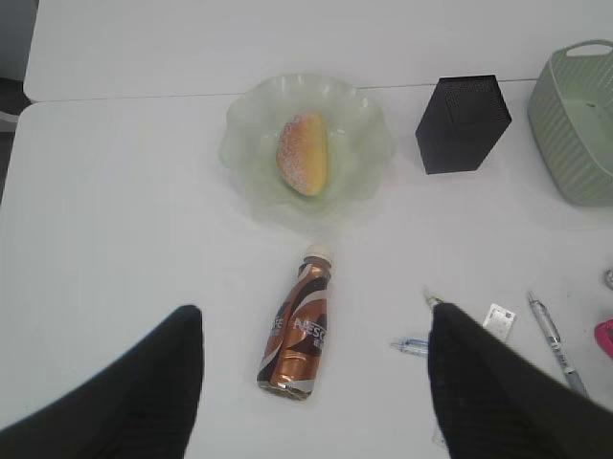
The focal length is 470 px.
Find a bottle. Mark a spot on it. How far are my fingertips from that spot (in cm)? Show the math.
Where the fingertips would meet: at (316, 337), depth ≈ 12.0 cm
Bottle: at (302, 326), depth ≈ 47.8 cm
Ahead = object depth - fingertip depth = 47.8 - 12.0 = 35.8 cm
Right of the fingertips ≈ -0.7 cm
Down from the fingertips ≈ 8.3 cm
Total distance = √(ahead² + right² + down²) = √(35.8² + (-0.7)² + 8.3²) = 36.8 cm
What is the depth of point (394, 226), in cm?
60.1
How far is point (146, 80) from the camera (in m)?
0.69
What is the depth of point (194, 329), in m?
0.11
